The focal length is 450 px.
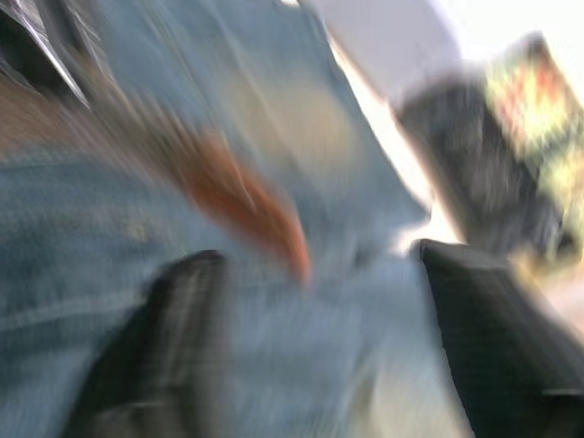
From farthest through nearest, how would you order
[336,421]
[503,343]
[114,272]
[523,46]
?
[523,46]
[336,421]
[114,272]
[503,343]

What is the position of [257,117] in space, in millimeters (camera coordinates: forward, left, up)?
(335, 26, 75)

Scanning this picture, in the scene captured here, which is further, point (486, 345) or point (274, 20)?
point (274, 20)

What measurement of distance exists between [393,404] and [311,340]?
0.082 m

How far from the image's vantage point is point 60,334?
0.542ft

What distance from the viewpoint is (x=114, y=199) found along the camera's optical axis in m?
0.211

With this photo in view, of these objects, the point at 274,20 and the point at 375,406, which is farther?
the point at 274,20

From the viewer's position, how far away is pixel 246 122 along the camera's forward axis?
321mm

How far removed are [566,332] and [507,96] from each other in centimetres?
51.8

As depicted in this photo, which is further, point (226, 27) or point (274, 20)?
point (274, 20)

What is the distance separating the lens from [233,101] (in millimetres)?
323

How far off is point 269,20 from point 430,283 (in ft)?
1.271

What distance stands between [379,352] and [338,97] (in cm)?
26.2

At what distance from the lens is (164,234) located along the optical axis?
0.220 metres

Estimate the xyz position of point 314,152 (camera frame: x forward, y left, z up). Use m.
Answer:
(0.367, -0.018, 0.053)

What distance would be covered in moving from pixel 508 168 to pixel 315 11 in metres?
0.273

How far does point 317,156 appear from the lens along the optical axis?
366mm

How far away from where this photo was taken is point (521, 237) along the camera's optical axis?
0.477m

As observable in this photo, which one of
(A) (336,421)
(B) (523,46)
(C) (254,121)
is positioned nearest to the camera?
(A) (336,421)

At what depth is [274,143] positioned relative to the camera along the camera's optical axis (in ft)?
1.096

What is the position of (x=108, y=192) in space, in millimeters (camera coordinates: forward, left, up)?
(211, 87, 12)

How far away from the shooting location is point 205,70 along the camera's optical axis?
31.6cm

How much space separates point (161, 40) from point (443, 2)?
1.017 feet
